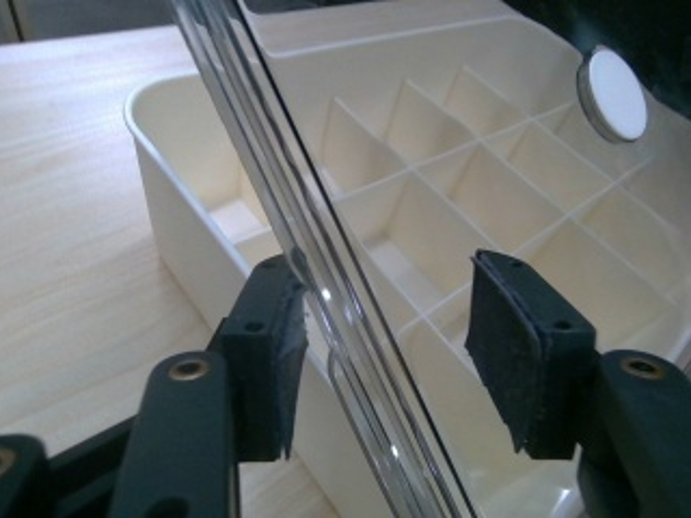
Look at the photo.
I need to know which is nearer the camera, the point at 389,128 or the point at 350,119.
point at 350,119
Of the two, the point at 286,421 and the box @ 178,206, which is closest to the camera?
point at 286,421
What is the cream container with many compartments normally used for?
It is normally used for storing small items and keeping them sorted.
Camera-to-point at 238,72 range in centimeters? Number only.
7.6
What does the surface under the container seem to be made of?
It seems to be made of light wood or a wood-look laminate.
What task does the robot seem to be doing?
It seems to be picking up or placing a clear, rod-like object at the divided container.
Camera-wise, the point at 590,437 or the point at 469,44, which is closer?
point at 590,437
